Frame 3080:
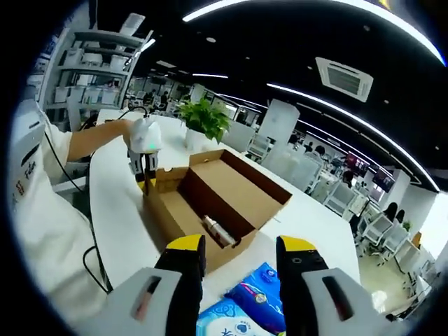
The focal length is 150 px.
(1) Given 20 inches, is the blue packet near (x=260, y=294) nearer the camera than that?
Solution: Yes.
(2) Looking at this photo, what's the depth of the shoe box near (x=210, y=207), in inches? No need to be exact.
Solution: 16
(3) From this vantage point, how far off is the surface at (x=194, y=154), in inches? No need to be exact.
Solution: 18
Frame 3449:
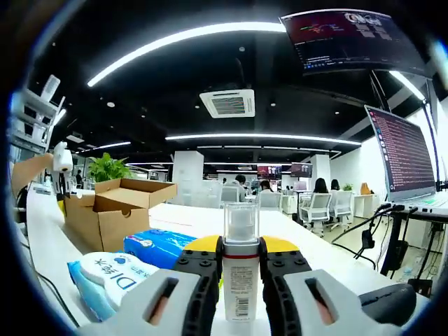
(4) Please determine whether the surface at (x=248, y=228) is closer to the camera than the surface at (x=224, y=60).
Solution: Yes.
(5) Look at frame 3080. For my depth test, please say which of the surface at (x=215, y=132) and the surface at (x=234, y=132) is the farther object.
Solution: surface at (x=234, y=132)
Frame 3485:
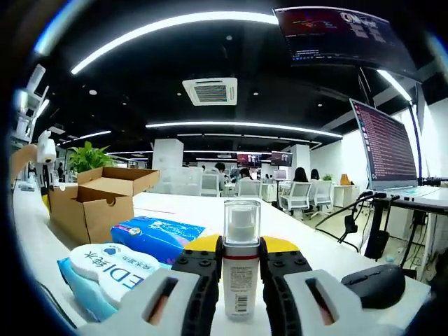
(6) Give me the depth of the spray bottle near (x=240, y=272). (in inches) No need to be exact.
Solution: 4
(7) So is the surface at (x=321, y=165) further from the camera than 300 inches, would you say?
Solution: No.
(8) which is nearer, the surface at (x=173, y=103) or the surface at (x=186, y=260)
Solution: surface at (x=186, y=260)
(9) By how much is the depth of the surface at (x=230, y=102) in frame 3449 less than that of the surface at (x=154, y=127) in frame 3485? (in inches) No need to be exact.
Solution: 60
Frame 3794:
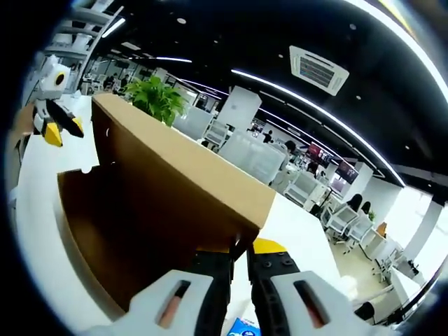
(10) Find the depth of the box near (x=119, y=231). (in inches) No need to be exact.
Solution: 8
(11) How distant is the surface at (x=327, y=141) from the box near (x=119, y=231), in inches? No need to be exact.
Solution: 224
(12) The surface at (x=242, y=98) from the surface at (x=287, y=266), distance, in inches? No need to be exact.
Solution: 233
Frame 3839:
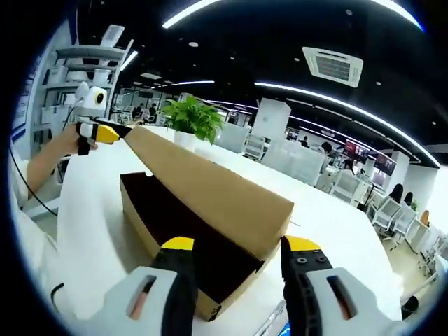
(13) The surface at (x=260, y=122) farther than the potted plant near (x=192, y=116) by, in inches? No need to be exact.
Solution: 181
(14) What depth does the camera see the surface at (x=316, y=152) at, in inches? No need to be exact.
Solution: 39
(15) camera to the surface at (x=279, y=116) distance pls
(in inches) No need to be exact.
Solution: 202
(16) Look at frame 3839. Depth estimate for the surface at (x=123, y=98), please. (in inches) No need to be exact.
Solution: 162
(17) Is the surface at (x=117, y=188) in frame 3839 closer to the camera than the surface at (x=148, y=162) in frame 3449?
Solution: Yes.
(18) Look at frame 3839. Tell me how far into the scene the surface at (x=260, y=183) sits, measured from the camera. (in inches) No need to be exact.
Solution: 28
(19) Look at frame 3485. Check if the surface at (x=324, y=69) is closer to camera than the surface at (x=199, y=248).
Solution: No.
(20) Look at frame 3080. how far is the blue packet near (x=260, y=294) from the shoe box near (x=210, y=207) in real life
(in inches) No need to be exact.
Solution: 11
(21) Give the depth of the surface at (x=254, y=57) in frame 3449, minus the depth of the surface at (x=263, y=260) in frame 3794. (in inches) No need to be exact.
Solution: 63
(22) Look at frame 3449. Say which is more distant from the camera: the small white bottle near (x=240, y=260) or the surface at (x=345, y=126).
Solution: surface at (x=345, y=126)
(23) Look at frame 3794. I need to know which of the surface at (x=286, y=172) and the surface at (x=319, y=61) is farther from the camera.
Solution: surface at (x=286, y=172)
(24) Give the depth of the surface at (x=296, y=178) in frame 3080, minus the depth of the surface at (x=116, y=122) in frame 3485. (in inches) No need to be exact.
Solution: -83
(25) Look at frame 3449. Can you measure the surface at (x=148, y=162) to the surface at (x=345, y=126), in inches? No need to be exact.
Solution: 263
